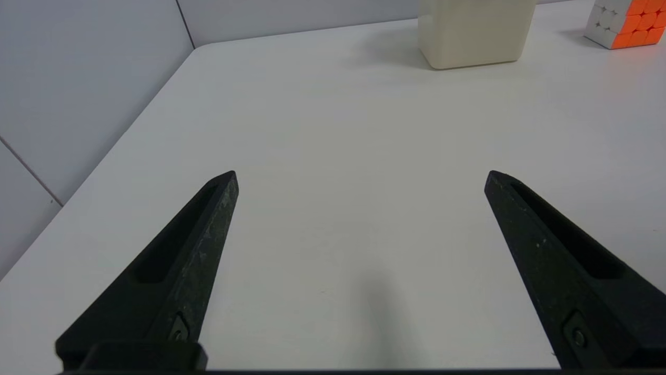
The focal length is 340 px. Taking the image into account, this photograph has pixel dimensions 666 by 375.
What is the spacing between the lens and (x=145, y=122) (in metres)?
0.391

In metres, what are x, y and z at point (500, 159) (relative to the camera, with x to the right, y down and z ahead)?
(0.136, -0.023, 0.274)

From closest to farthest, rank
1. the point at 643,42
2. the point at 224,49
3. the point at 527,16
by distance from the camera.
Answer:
the point at 527,16, the point at 643,42, the point at 224,49

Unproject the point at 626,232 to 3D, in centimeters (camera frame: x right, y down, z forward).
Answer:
(18.3, 2.8, 20.9)

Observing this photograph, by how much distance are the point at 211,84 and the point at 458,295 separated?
15.96 inches

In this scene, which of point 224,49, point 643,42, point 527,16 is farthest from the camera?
point 224,49

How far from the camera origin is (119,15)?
39.7 cm

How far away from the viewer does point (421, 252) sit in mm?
215

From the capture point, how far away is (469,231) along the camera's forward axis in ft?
0.732

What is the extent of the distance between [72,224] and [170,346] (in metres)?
0.280

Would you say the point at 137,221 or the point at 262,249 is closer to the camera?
the point at 262,249

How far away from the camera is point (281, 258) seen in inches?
8.79

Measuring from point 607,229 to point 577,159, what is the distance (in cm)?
7.3

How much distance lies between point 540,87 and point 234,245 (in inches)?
13.43

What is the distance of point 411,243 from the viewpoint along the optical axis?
0.725ft

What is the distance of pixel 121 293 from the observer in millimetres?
72

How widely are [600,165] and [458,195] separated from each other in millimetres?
115

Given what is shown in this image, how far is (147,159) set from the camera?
1.088 feet

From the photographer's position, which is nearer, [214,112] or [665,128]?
[665,128]

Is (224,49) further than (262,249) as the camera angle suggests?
Yes

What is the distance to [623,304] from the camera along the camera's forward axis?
0.227 ft

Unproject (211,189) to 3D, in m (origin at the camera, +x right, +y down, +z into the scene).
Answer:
(-0.040, 0.001, 0.110)

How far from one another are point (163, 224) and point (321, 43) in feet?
1.253
